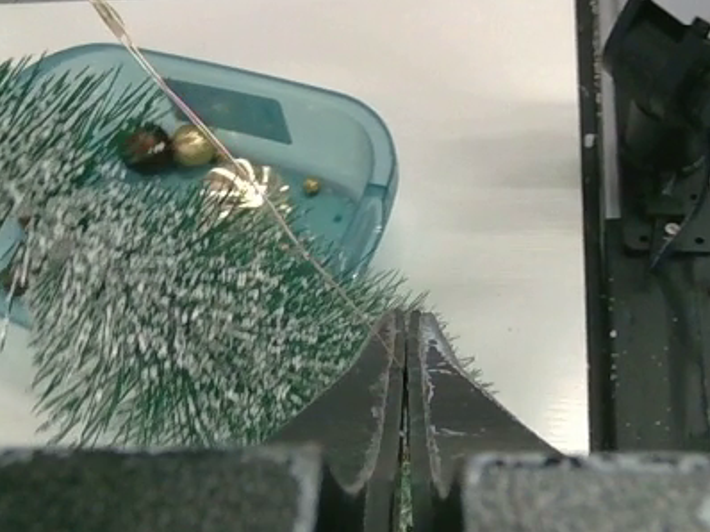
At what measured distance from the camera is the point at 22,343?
586 millimetres

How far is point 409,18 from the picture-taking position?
706 millimetres

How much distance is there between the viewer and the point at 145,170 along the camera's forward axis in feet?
2.08

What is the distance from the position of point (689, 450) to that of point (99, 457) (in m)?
0.47

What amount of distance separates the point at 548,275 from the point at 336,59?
0.32 m

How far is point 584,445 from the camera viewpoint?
45.0 cm

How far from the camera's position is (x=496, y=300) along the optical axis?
51.9 centimetres

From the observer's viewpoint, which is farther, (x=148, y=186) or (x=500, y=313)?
(x=148, y=186)

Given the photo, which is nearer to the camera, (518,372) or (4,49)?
(518,372)

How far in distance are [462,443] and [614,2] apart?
68.9cm

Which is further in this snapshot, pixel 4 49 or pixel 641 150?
pixel 4 49

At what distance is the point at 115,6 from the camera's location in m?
0.81

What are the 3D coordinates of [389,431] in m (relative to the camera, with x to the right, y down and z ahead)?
(0.004, 0.020, 0.087)

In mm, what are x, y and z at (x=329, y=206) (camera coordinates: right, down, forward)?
(-21, -51, 597)

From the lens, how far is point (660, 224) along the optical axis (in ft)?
1.67

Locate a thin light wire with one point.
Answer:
[223,152]

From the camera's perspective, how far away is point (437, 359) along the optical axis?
11.6cm

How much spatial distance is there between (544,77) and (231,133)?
11.48 inches
